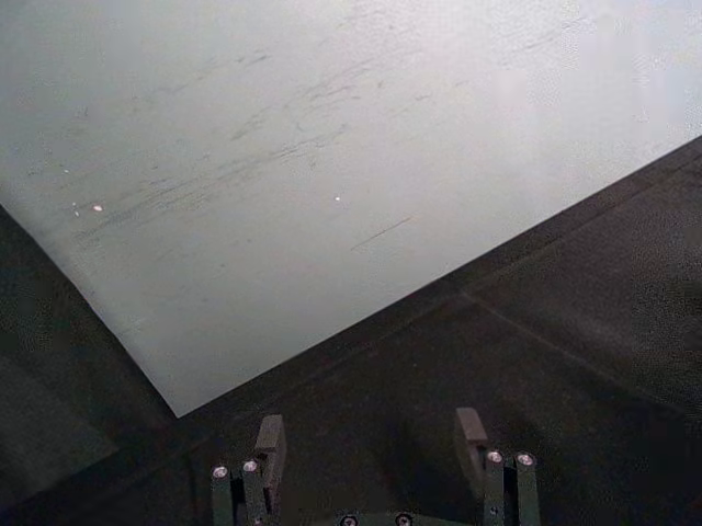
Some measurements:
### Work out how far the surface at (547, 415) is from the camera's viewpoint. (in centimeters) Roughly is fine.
28

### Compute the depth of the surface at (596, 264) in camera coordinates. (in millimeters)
390

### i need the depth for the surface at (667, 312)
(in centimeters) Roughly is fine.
32

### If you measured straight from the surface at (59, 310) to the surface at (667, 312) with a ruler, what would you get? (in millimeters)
671

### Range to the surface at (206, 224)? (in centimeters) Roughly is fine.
65

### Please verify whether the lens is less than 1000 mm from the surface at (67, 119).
Yes.

